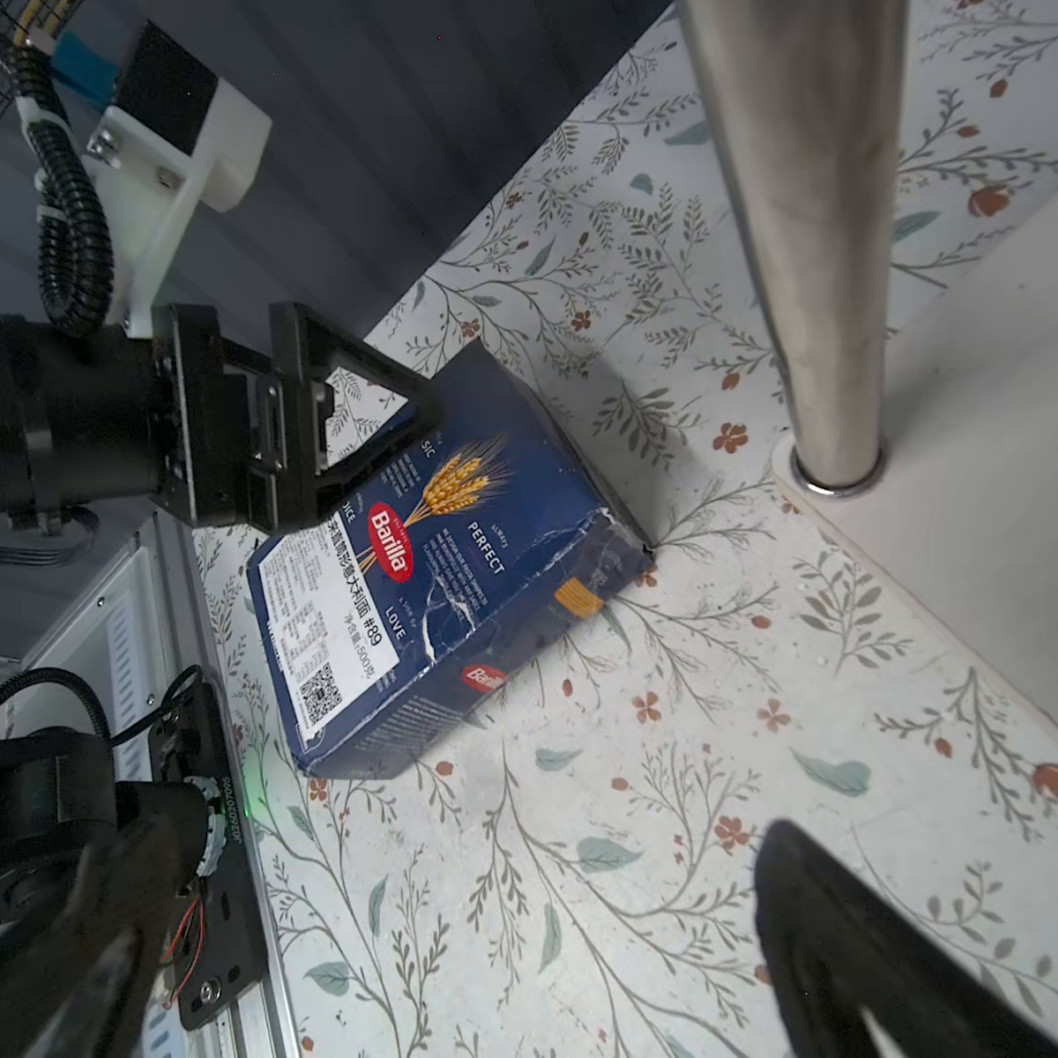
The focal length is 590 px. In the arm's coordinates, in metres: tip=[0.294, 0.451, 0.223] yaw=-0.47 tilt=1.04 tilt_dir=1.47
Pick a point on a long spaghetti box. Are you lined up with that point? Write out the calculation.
Long spaghetti box: pixel (410, 600)
Going straight down, the gripper lands at: (712, 842)
Gap right in the picture: about -0.109 m
Gap up in the picture: about 0.100 m
Picture right, in the arm's axes = (cos(yaw), sin(yaw)) = (cos(-0.47), sin(-0.47)) = (0.892, -0.453)
Picture up, in the arm's axes = (-sin(yaw), cos(yaw)) = (0.453, 0.892)
Move = gap right * picture right + gap up * picture up = -0.109 * (0.892, -0.453) + 0.100 * (0.453, 0.892) = (-0.052, 0.139) m
Goal = tip + move = (0.294, 0.451) + (-0.052, 0.139) = (0.242, 0.590) m
Length of the move = sqrt((-0.052)^2 + 0.139^2) = 0.148 m
Lined up (within 0.02 m)? 0.148 >= 0.02, so no
